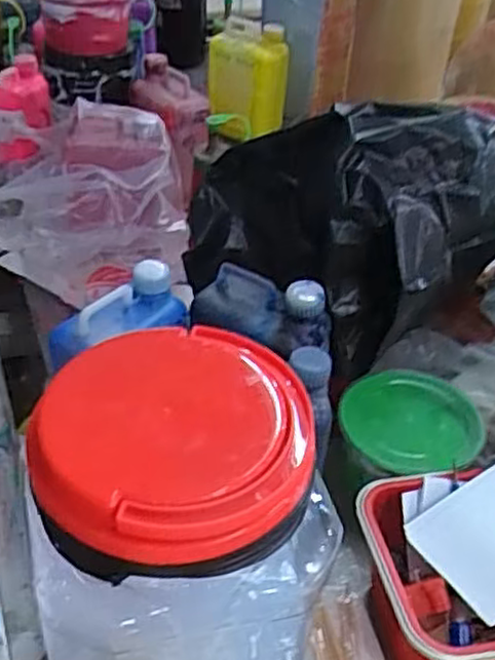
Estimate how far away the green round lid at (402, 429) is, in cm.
59.5
